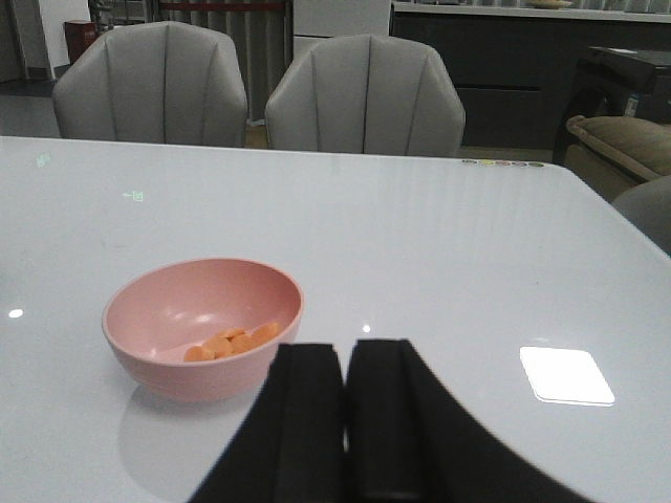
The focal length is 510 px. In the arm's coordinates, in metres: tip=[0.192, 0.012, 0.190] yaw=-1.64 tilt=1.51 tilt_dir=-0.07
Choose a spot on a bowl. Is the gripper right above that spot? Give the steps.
Bowl: at (178, 304)
Going straight down, the gripper lands at: (345, 381)
Gap right in the image ≈ -0.118 m
Gap up in the image ≈ 0.229 m
Image right, in the arm's axes = (cos(yaw), sin(yaw)) = (cos(-1.64), sin(-1.64)) = (-0.069, -0.998)
Image up, in the arm's axes = (-sin(yaw), cos(yaw)) = (0.998, -0.069)
Move = gap right × image right + gap up × image up = -0.118 × (-0.069, -0.998) + 0.229 × (0.998, -0.069) = (0.237, 0.102) m
New position = tip + move = (0.192, 0.012) + (0.237, 0.102) = (0.429, 0.114) m
Length of the move = √(0.237² + 0.102²) = 0.258 m
Lined up (within 0.02 m)? 0.258 ≥ 0.02, so no
